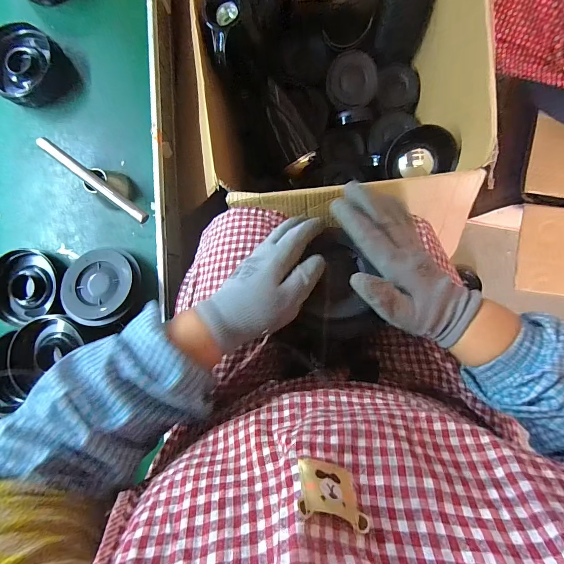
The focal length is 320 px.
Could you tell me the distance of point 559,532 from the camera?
178 millimetres

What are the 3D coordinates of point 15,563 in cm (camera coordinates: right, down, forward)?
(-15.5, 16.3, 18.3)

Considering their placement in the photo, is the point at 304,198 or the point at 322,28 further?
the point at 322,28

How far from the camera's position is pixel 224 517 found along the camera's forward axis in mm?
202

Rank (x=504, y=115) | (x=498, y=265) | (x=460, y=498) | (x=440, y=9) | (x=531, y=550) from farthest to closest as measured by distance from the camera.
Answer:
(x=498, y=265) > (x=504, y=115) > (x=440, y=9) > (x=460, y=498) > (x=531, y=550)

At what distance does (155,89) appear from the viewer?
0.517m

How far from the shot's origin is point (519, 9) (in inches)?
27.62

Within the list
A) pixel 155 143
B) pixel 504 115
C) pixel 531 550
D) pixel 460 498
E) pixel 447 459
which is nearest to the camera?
pixel 531 550

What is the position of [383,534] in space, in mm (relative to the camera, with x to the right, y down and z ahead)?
(58, 145, 193)

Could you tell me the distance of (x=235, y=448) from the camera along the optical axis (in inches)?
9.85

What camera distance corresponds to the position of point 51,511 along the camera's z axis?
0.715 ft

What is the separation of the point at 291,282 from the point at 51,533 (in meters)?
0.243

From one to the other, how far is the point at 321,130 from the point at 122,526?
81.7 cm

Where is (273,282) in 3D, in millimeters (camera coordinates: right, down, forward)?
(-9, 0, 285)

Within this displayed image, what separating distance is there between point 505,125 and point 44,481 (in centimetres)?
110.4

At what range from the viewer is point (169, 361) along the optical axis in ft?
0.814

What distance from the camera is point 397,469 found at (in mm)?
214

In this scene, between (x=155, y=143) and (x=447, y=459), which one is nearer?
(x=447, y=459)

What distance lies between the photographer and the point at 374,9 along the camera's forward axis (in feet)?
2.304

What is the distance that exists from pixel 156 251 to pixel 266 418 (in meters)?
0.345

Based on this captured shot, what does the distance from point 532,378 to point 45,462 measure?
0.381m

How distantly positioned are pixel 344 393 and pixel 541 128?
3.160 feet

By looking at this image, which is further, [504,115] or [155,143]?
[504,115]
